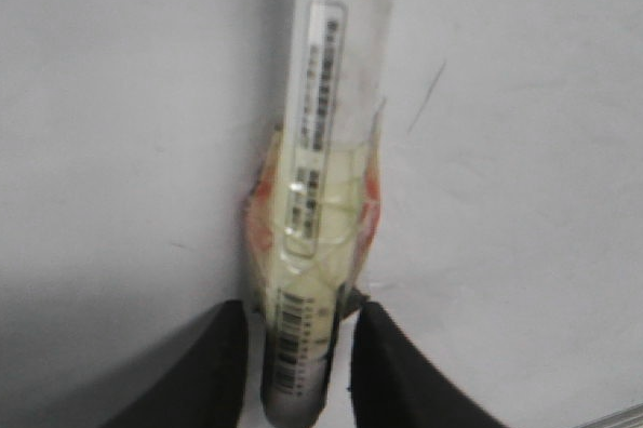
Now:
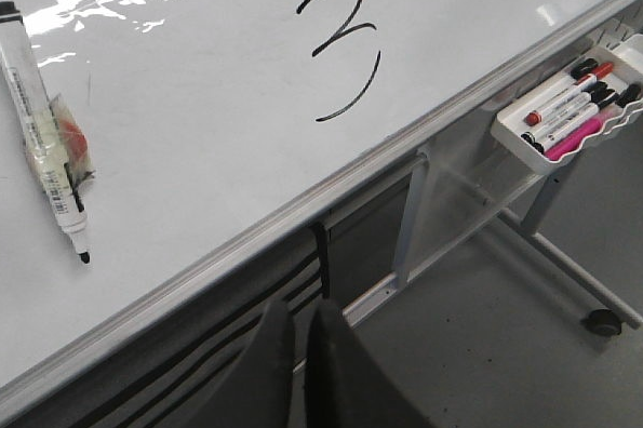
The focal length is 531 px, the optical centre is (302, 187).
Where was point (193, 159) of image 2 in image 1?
[543, 295]
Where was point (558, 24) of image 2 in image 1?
out of view
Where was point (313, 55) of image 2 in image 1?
out of view
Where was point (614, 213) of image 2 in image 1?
out of view
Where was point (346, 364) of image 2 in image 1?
on the gripper
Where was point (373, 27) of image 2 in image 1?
out of view
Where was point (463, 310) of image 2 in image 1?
hidden
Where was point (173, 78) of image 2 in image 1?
[599, 122]
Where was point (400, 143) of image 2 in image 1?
out of view
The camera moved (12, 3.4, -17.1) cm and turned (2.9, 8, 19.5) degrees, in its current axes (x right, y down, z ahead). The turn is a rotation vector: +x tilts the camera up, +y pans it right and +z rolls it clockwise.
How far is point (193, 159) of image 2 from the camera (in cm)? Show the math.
Same point in image 1: (543, 295)
Lens distortion: small
Corrected for the turn = (543, 295) rotated by (-2.9, -8, -19.5) degrees = (486, 245)
Parallax in x = 486 - 193 = 293 px
Pixels from centre = 486 - 302 = 184 px
Depth = (focal length × move right - pixels from centre × move ahead) / parallax = (531 × 12 - 184 × (-17.1)) / 293 = (6372 - (-3146.4)) / 293 = 9518.4 / 293 = 32.5 cm
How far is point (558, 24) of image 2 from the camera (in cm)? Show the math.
Same point in image 1: out of view, so can't triangulate
Depth by eye ≈ 46.2 cm
